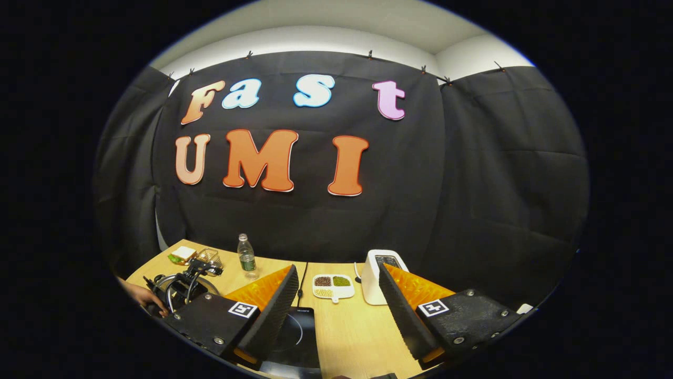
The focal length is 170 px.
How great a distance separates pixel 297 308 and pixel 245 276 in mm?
256

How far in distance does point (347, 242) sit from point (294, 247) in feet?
0.828

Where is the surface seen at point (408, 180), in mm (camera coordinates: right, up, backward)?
(341, 65, -764)

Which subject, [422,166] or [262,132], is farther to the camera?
[422,166]

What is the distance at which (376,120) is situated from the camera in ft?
2.234

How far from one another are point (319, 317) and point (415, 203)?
0.707m

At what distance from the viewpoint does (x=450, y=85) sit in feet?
2.221

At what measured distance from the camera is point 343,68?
2.007 ft

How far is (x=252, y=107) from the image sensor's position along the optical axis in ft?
1.906

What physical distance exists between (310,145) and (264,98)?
336 millimetres

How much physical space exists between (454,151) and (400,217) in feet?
1.681

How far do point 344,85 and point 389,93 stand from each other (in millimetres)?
225

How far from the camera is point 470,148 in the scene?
63.5 centimetres

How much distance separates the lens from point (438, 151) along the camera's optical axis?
0.770 metres

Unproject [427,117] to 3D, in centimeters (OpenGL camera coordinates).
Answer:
(48.4, 45.9, -72.8)

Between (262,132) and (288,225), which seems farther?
(288,225)

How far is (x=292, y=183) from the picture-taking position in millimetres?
683

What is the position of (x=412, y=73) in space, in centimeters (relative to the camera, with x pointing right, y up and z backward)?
(43.3, 77.8, -66.7)

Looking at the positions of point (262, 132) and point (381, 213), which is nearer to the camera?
point (262, 132)

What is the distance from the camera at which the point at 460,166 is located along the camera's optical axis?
70.2cm

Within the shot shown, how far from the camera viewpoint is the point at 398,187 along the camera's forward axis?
0.762m
